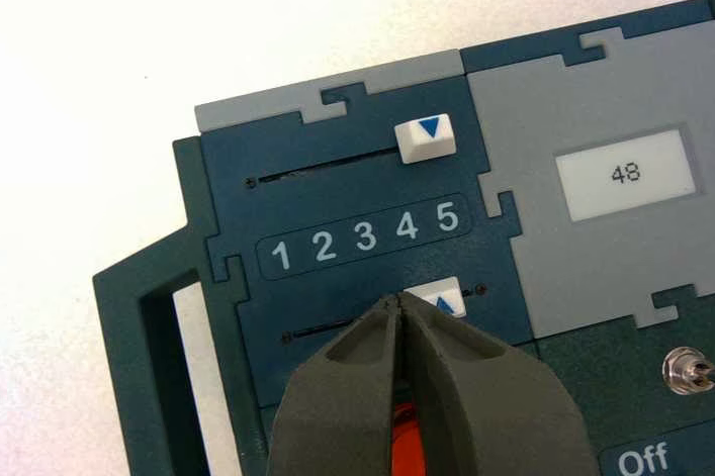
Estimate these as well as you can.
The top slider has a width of 2 centimeters.
